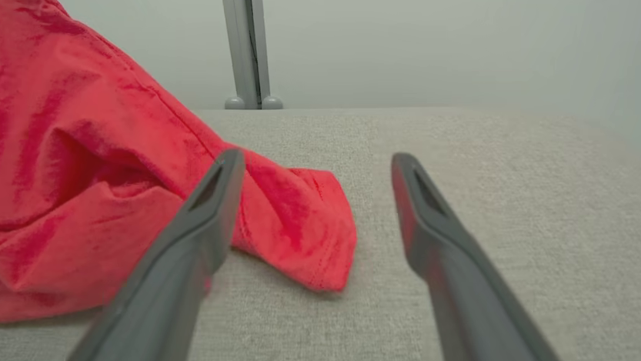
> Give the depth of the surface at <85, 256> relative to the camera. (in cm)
about 18.4 cm
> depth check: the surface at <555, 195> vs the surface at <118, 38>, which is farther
the surface at <118, 38>
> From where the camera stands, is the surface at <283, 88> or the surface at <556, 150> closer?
the surface at <556, 150>
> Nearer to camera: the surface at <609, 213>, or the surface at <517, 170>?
the surface at <609, 213>
